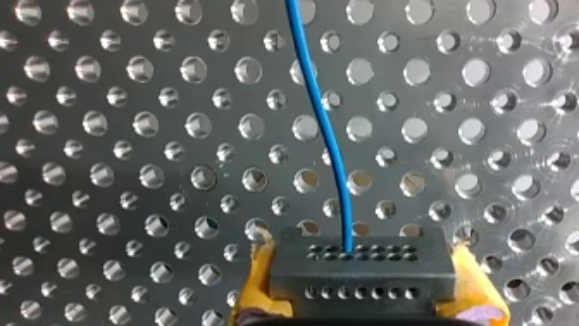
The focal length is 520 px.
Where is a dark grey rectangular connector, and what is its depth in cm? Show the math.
Pixel: (388, 280)
Edges: (271, 275), (453, 272)
Apparent size = sqrt((453 - 271)^2 + (275 - 272)^2) = 182 px
Actual size ≈ 4.4 cm
Depth = focal length * actual size / apparent size = 520 * 4.4 / 182 = 12.6 cm
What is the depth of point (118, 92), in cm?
19.4
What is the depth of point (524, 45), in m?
0.175
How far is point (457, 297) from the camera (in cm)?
12.6
